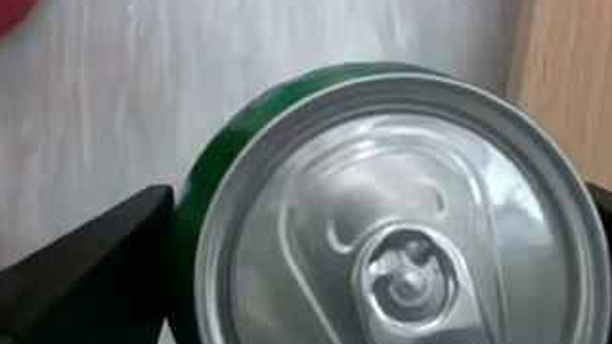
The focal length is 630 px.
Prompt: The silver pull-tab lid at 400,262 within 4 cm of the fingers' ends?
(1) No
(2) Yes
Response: (2)

